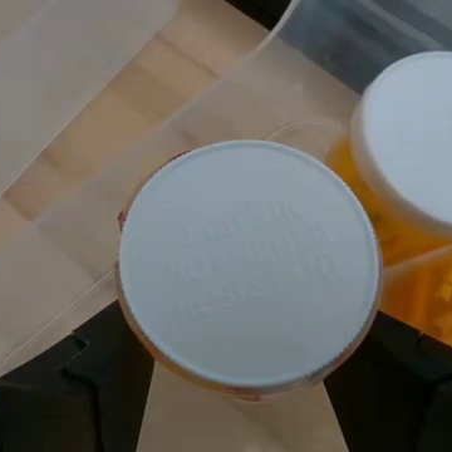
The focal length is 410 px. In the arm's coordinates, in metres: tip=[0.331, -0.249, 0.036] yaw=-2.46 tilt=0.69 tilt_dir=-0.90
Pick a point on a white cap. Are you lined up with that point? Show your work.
White cap: at (250, 261)
Spot straight below the gripper: (239, 298)
Gap right in the picture ≈ -0.002 m
Gap up in the picture ≈ -0.001 m
Picture right, in the arm's axes = (cos(yaw), sin(yaw)) = (cos(-2.46), sin(-2.46)) = (-0.777, -0.630)
Picture up, in the arm's axes = (-sin(yaw), cos(yaw)) = (0.630, -0.777)
Move = gap right × picture right + gap up × picture up = -0.002 × (-0.777, -0.630) + (-0.001) × (0.630, -0.777) = (0.001, 0.002) m
Target = tip + move = (0.331, -0.249) + (0.001, 0.002) = (0.332, -0.247) m
Length of the move = √(0.001² + 0.002²) = 0.002 m
Lined up (within 0.02 m)? 0.002 < 0.02, so yes
